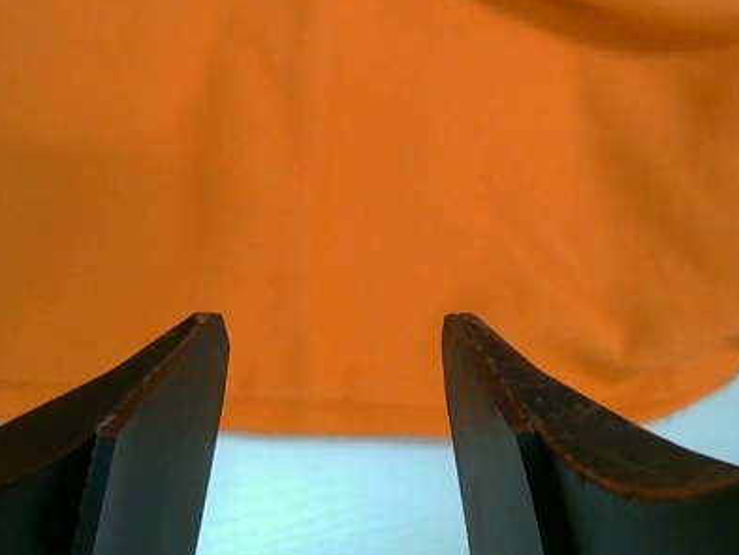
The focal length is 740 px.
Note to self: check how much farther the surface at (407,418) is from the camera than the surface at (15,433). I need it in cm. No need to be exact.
18
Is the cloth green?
No, the cloth is orange.
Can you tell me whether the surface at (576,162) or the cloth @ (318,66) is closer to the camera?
cloth @ (318,66)
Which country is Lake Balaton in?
Hungary.
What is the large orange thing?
A piece of cloth.
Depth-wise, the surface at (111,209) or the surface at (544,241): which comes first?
surface at (111,209)
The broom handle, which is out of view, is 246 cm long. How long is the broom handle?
The broom handle is 246 cm long.
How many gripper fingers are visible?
Two gripper fingers are visible.
